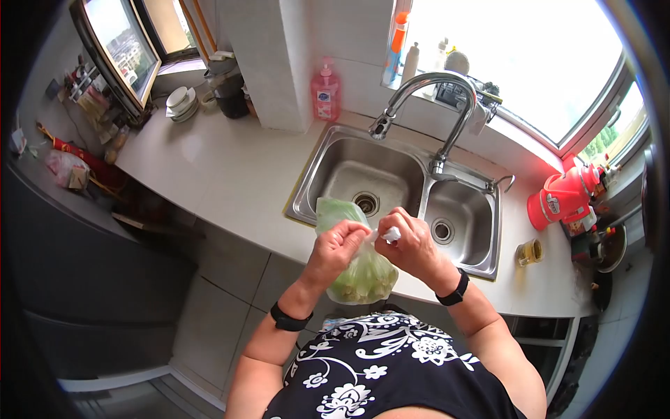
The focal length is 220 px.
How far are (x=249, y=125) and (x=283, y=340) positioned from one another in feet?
2.624

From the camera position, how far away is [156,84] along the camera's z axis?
1.002 meters

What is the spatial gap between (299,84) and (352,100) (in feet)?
0.900

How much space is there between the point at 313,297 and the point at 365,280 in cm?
8.6

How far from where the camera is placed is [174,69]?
3.063ft

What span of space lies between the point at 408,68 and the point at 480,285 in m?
0.753

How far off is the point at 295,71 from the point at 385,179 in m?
0.582

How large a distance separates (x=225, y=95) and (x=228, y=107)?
6.1 centimetres

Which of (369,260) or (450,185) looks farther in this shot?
(450,185)

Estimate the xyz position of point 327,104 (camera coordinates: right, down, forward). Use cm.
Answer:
(-2.1, -34.4, 71.5)

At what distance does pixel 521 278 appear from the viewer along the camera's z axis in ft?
1.777

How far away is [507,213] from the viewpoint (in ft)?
2.134

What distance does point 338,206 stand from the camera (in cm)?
45.7

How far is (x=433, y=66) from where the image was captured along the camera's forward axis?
1.752 feet

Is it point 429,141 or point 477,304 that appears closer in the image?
point 477,304

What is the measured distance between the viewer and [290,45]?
1.493 feet

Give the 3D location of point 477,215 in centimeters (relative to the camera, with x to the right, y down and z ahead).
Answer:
(58.2, 5.8, 72.2)

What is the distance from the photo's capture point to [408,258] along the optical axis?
0.958 feet

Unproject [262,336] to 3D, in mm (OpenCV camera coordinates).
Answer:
(-114, 219, 285)

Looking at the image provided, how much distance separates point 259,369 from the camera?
9.84 inches

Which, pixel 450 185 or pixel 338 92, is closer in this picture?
pixel 338 92
